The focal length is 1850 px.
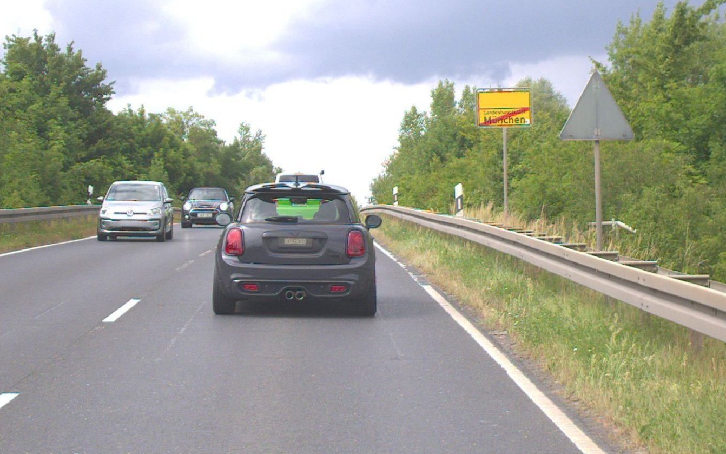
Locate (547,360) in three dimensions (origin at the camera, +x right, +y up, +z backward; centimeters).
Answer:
(149, -107, -1497)

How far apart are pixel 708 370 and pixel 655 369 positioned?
0.37m

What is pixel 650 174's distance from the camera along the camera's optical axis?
2718 cm

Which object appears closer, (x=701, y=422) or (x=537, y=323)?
(x=701, y=422)

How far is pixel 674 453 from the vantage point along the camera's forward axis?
994 centimetres

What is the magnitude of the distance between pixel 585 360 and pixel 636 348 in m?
0.40

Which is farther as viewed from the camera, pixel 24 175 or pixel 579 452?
pixel 24 175

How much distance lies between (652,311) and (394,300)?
6.38 metres

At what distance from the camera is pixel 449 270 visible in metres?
27.5

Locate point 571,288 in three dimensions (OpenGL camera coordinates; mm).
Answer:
(2340, -682, -20897)

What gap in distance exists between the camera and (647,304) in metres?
14.2

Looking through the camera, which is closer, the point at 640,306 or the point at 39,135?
the point at 640,306

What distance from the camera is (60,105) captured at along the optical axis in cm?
7811

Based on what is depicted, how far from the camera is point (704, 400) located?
36.8ft

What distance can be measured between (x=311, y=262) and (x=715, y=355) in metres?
6.28

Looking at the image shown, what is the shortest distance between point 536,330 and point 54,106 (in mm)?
62552

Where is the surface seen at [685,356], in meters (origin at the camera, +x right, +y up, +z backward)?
(2.36, -0.94, -13.61)

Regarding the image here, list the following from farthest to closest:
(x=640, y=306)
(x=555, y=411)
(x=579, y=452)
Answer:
(x=640, y=306), (x=555, y=411), (x=579, y=452)

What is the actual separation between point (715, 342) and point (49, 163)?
52.7 meters

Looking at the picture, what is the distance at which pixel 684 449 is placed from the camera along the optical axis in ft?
32.1

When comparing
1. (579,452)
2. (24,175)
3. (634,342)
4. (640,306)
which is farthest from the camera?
(24,175)

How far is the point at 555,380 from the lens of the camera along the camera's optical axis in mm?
13870

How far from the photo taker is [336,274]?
1876 centimetres
